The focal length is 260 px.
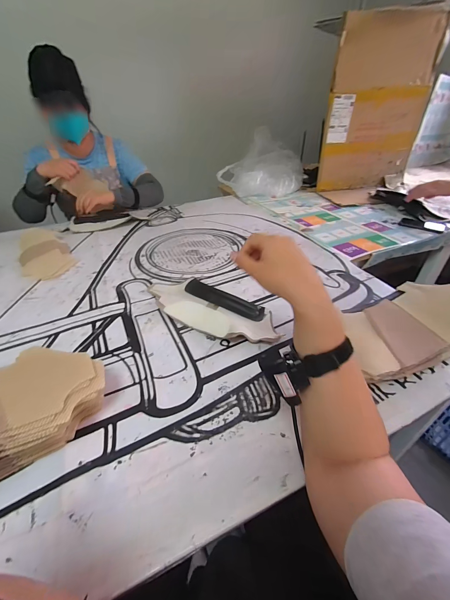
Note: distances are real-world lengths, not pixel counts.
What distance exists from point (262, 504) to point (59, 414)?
11.38 inches

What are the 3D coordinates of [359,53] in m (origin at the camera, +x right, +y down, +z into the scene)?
(0.504, -0.925, 0.984)

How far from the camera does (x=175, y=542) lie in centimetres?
30.2

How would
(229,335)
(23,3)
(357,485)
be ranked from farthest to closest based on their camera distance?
(23,3)
(229,335)
(357,485)

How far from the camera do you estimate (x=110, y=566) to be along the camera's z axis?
290 millimetres

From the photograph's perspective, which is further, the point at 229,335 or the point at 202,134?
the point at 202,134

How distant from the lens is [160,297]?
649mm

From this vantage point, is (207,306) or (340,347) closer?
(340,347)

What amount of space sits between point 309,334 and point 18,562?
418 mm

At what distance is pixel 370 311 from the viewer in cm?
48.5

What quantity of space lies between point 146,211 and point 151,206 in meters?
0.06

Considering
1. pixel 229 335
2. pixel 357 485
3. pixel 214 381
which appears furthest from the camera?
pixel 229 335

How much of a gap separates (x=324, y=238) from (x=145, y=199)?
0.84 metres

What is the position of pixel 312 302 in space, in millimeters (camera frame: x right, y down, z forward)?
(100, 3, 299)

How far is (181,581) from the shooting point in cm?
35.8

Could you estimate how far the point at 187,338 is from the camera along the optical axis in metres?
0.56

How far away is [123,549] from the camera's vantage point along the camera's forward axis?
0.989 feet

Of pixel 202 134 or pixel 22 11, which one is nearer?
pixel 202 134

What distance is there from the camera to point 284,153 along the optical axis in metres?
1.39

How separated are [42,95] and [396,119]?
4.604 feet

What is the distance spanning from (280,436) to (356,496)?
0.12 m

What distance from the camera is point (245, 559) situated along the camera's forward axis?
373mm

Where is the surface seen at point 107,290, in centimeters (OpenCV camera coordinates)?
(-31.5, -2.6, 70.1)
